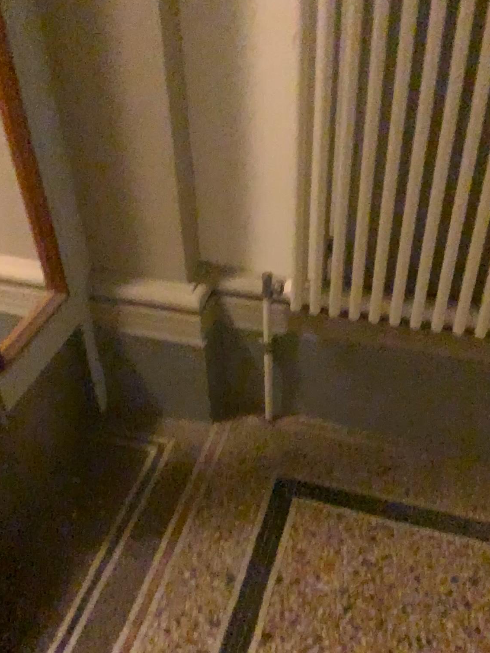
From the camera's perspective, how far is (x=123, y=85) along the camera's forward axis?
56.9 inches

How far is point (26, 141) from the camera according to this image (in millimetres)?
1502

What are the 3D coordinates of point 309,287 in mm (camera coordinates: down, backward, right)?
(-91, -1600, 148)

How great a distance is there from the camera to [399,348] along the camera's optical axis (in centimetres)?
171

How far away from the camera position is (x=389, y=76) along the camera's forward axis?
126 centimetres

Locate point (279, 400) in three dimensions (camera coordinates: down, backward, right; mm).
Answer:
(208, -1924, 97)

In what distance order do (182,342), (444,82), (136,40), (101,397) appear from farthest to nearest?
(101,397)
(182,342)
(136,40)
(444,82)

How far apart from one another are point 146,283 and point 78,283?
0.54 feet

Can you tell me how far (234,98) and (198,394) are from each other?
2.56ft

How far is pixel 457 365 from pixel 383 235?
396 millimetres

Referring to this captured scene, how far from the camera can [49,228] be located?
62.9 inches

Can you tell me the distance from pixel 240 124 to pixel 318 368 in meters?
0.66

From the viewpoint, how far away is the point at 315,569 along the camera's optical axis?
1531 mm

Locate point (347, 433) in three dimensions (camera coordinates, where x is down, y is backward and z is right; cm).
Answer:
(29, -186, 28)

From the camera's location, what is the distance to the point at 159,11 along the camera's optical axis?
1.33 metres

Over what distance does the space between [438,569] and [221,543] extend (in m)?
0.49

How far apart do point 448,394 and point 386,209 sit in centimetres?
54

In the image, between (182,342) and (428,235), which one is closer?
(428,235)

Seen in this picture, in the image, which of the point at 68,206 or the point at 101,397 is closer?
the point at 68,206

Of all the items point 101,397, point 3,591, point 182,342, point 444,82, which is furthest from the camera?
point 101,397

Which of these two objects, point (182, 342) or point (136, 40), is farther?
point (182, 342)

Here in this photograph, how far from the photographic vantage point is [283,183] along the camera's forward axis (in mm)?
1596

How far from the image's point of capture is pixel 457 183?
4.53 feet
